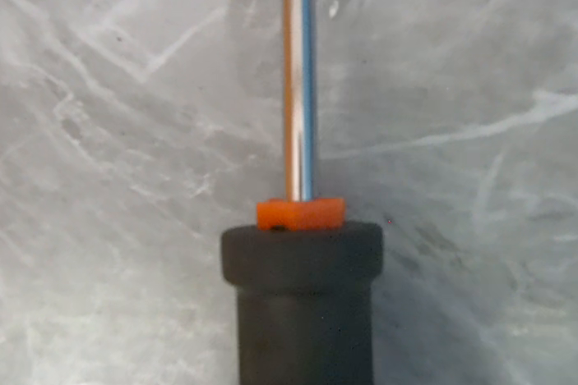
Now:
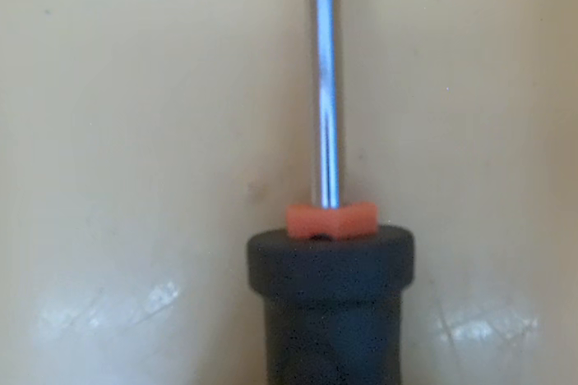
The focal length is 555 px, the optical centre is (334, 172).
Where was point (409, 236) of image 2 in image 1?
moved
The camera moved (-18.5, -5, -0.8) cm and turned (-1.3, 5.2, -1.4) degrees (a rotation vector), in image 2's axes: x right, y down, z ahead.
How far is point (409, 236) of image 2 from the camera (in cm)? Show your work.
Match in image 1: it moved, so can't triangulate
Depth ≈ 8.3 cm
